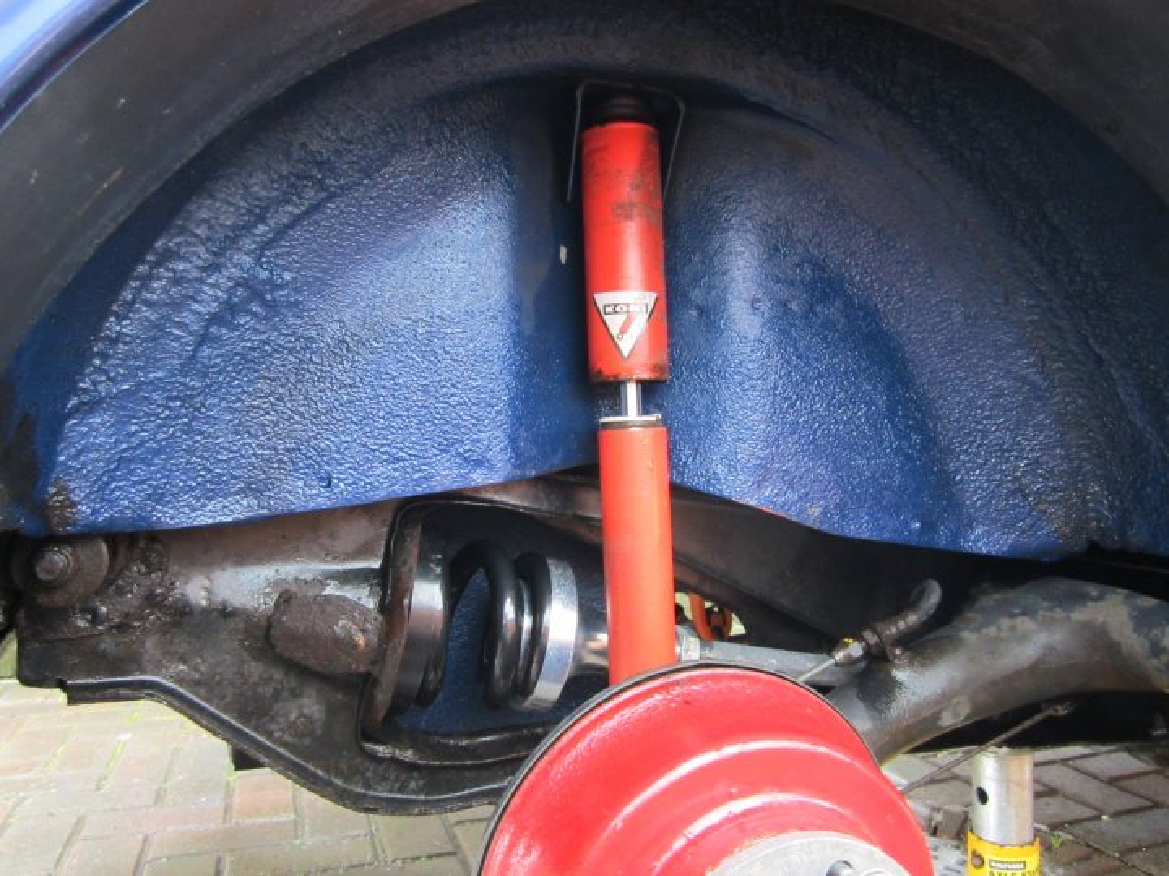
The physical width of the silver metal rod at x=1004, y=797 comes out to 4.4cm.
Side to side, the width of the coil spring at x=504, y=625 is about 8.4cm.
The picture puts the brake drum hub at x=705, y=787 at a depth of 51.8cm.
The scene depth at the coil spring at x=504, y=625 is 69.1cm.
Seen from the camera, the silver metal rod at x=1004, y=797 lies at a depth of 87.5cm.
